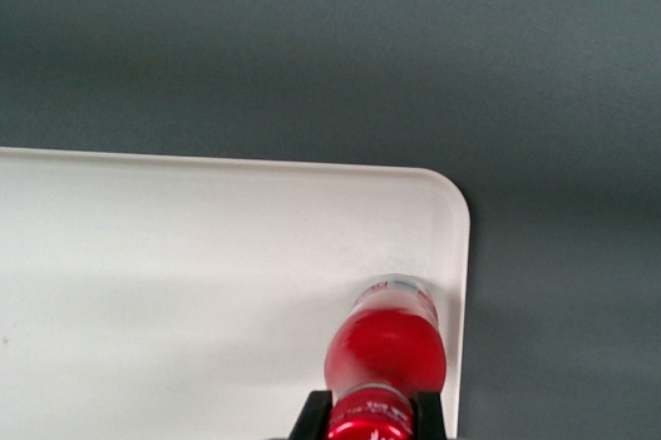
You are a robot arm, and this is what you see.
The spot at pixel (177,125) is 0 millimeters above the work surface.
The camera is 327 millimeters above the work surface.
